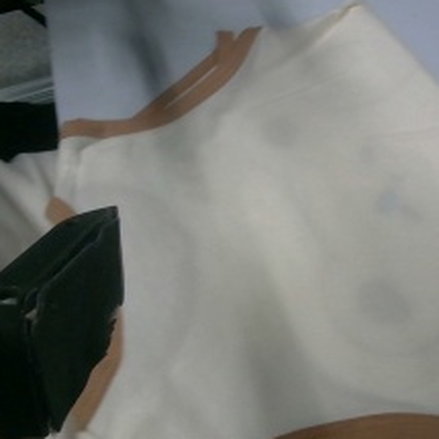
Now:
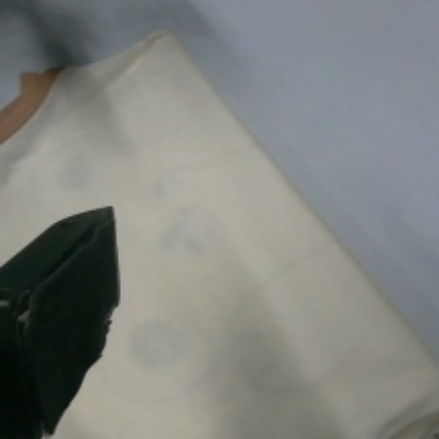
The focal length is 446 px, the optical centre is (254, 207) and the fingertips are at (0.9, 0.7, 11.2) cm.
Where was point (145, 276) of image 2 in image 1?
[365, 237]
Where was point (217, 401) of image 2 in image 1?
out of view
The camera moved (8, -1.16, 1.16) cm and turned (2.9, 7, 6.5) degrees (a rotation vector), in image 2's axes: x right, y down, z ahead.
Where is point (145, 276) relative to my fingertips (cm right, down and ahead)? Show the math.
Same point in image 1: (365, 237)
Lens distortion: small
With the camera's turn undone = (365, 237) rotated by (-2.9, -7, -6.5) degrees = (313, 249)
Shift in x = 313 - 145 = 168 px
Pixels from centre = 313 - 254 = 59 px
Depth = (focal length * move right - pixels from centre * move ahead) / shift = (446 * 8 - 59 * 1.16) / 168 = (3568 - 68.44) / 168 = 3499.56 / 168 = 20.8 cm
Right of the camera = (x - centre x) * depth / focal length = (145 - 254) * 20.8 / 446 = -5.1 cm
Down from the camera = (y - centre y) * depth / focal length = (276 - 207) * 20.8 / 446 = 3.2 cm
Offset = (right, down, depth) - fingertips = (-5.1, 3.2, 20.8) - (0.9, 0.7, 11.2) = (-6.0, 2.5, 9.6) cm
Between the fingers? no
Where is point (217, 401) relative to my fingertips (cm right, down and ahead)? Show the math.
Same point in image 1: out of view, so can't triangulate
Depth by eye ~ 17.4 cm
Right of the camera = (x - centre x) * depth / focal length = (217 - 254) * 17.4 / 446 = -1.4 cm
Down from the camera = (y - centre y) * depth / focal length = (401 - 207) * 17.4 / 446 = 7.6 cm
Offset = (right, down, depth) - fingertips = (-1.4, 7.6, 17.4) - (0.9, 0.7, 11.2) = (-2.3, 6.9, 6.2) cm
Between the fingers? no
